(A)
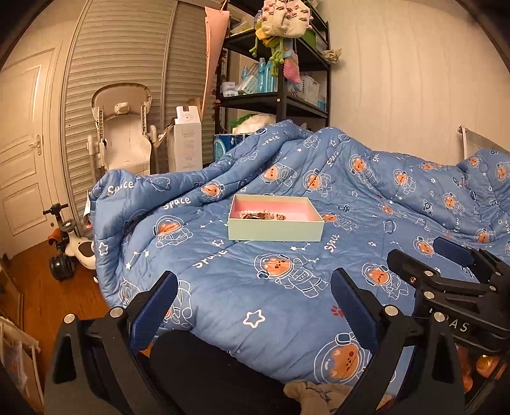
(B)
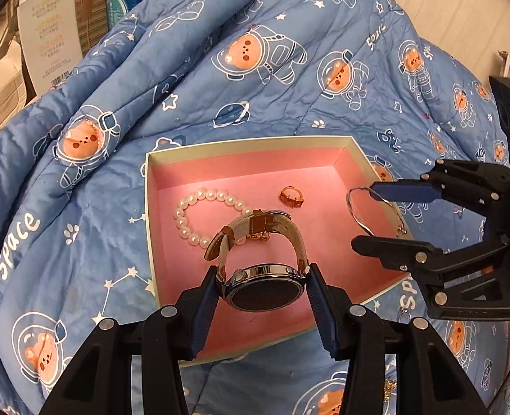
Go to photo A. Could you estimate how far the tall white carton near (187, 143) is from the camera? 0.724m.
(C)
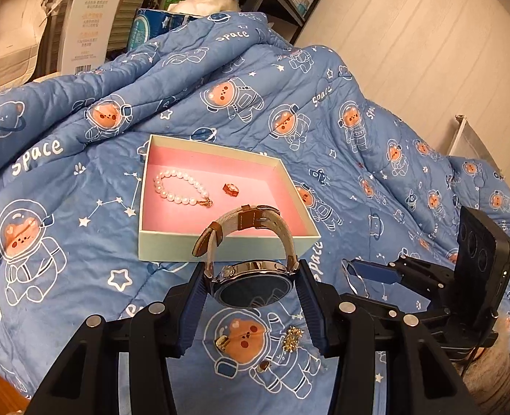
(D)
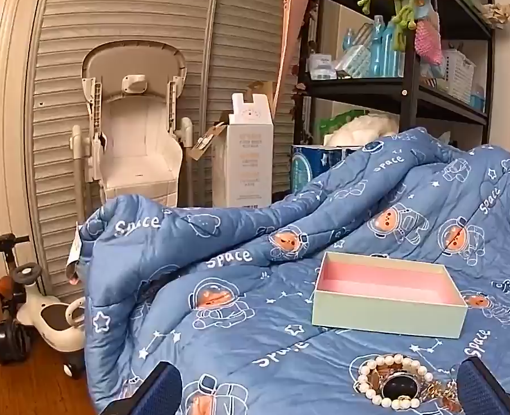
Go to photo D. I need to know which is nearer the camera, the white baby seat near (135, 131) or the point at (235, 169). The point at (235, 169).
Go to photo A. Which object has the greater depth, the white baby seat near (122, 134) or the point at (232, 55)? The point at (232, 55).
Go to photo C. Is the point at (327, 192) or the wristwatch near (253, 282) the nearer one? The wristwatch near (253, 282).
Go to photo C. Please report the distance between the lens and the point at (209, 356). 0.158m.
